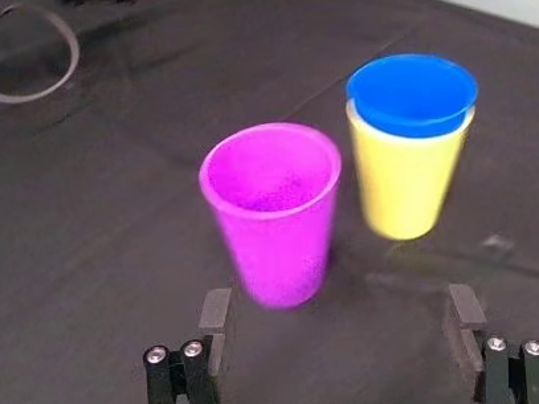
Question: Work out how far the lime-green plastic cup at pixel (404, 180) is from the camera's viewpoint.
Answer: About 27.0 centimetres.

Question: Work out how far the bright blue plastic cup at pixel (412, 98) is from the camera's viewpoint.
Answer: About 30.3 centimetres.

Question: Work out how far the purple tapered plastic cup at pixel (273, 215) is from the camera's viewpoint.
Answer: About 21.9 centimetres.

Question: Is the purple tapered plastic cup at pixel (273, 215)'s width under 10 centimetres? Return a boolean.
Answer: true

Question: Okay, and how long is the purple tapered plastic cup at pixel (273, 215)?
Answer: Maybe 9.1 centimetres.

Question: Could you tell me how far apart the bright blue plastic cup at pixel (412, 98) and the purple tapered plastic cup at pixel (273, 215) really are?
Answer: Estimated: 12.5 centimetres.

